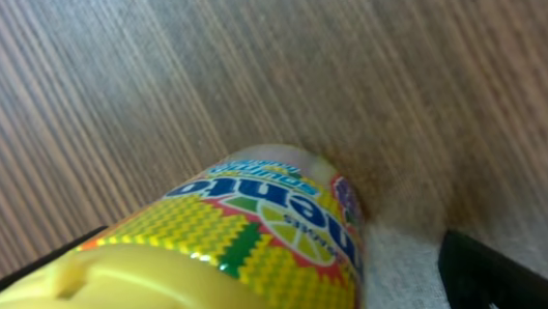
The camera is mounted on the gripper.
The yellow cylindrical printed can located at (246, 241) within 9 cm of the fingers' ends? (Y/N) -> Y
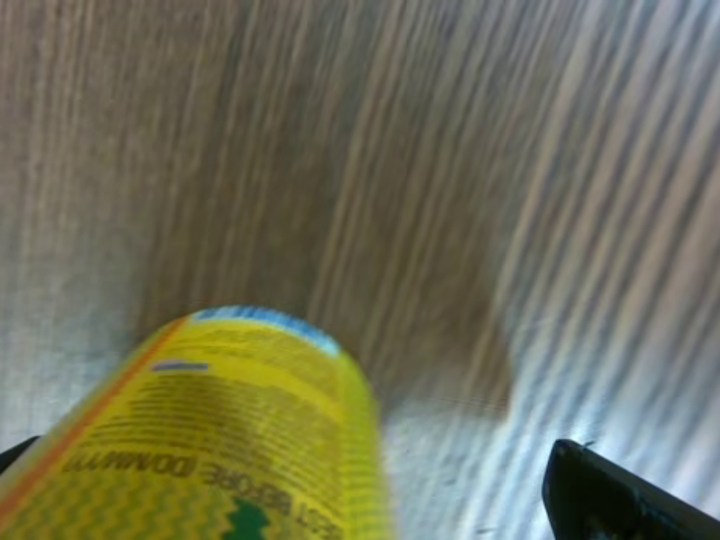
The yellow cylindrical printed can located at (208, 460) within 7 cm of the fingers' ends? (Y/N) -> Y
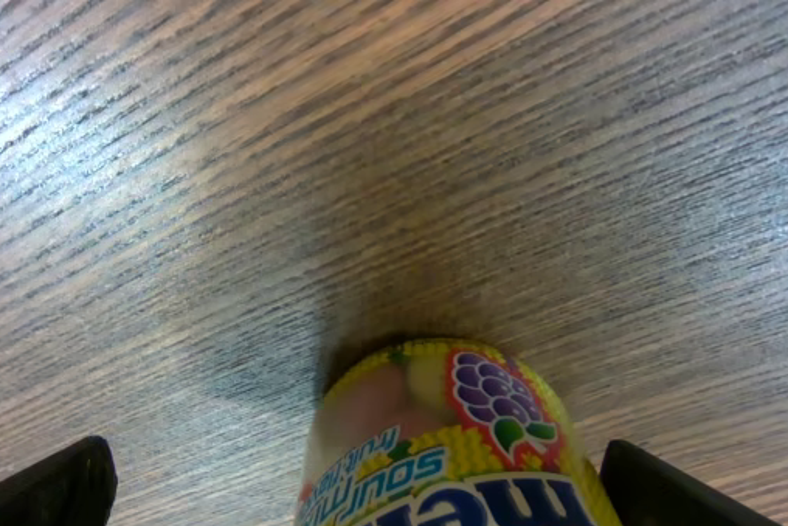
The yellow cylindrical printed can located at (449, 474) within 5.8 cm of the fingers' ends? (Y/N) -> Y
